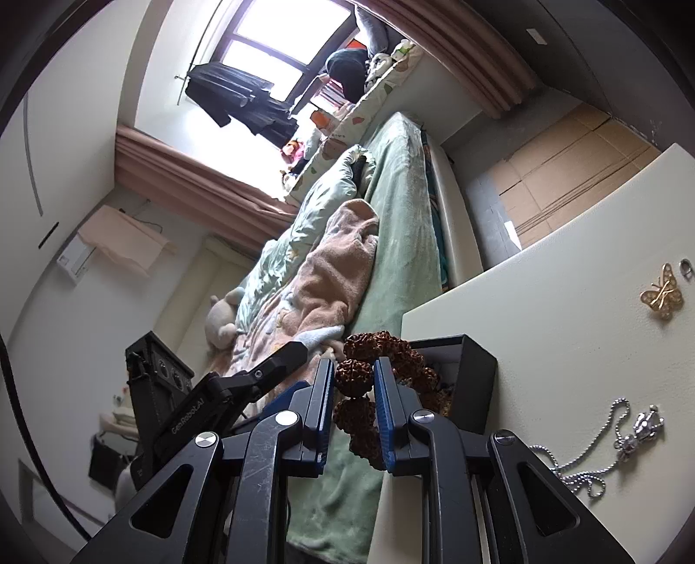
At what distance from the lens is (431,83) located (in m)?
1.09

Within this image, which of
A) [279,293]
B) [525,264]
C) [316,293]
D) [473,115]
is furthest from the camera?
[473,115]

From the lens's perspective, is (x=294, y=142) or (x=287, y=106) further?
(x=294, y=142)

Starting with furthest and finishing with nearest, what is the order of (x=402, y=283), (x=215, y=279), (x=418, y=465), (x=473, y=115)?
1. (x=215, y=279)
2. (x=473, y=115)
3. (x=402, y=283)
4. (x=418, y=465)

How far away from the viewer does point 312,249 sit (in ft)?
2.89

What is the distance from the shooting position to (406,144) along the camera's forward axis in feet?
2.79

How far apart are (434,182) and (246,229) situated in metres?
1.71

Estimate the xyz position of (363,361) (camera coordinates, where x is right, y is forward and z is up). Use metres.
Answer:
(0.006, 0.129, -0.031)

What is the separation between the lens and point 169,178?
1.65 meters

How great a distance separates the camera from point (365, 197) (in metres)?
0.77

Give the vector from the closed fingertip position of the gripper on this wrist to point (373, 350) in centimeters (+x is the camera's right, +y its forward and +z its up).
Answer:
(1.0, 0.3, 1.1)

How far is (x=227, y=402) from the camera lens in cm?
13.0

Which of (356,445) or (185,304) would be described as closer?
(356,445)

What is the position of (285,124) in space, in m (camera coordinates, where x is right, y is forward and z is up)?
(-0.542, 1.803, 1.425)

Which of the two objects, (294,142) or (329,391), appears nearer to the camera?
(329,391)

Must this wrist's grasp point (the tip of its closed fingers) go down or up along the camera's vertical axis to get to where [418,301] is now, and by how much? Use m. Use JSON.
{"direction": "up", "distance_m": 0.033}

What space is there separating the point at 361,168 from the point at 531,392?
896 millimetres

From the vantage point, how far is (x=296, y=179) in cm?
188.8

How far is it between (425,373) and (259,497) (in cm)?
11.8

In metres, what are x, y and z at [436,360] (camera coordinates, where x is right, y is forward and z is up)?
(0.085, 0.254, -0.061)

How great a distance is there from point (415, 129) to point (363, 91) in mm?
645

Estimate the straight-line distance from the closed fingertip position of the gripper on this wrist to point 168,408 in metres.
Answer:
0.14

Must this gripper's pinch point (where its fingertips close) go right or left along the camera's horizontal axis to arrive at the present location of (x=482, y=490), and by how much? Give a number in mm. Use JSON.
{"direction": "right", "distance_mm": 36}

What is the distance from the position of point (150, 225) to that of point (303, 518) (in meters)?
2.68

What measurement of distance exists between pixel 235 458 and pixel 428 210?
68.9 cm

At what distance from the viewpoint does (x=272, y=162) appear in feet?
7.21

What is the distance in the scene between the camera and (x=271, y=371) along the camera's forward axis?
0.16m
